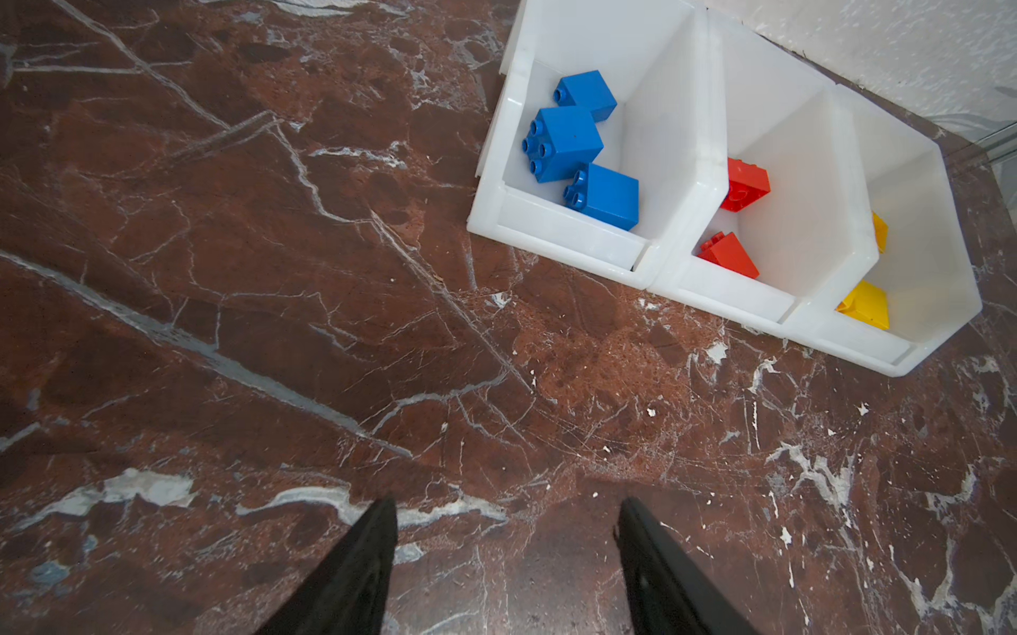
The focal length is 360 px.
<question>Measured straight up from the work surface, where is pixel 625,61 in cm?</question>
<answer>3.2</answer>
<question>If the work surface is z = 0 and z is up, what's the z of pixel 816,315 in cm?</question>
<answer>4.6</answer>
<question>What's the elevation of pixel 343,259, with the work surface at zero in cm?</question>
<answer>0.0</answer>
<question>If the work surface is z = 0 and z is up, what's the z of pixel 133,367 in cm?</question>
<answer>0.0</answer>
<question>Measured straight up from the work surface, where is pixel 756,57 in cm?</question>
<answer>7.4</answer>
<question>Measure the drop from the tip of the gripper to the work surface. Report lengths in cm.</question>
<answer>10.6</answer>
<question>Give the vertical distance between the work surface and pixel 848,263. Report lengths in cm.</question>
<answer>7.3</answer>
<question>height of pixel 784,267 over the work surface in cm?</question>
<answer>3.7</answer>
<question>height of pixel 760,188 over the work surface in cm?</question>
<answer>3.4</answer>
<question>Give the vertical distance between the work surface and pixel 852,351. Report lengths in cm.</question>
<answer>3.4</answer>
